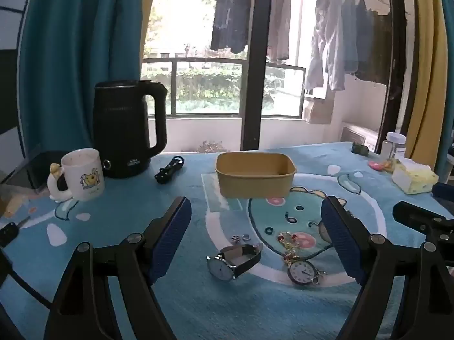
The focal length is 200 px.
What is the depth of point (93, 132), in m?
0.357
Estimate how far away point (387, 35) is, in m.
0.820
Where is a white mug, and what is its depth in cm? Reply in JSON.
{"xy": [88, 166], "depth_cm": 28.8}
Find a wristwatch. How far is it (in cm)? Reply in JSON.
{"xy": [221, 265], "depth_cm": 20.5}
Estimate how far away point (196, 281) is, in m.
0.198
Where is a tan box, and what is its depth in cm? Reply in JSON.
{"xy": [248, 166], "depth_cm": 47.3}
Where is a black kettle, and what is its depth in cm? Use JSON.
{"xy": [121, 128], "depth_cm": 36.9}
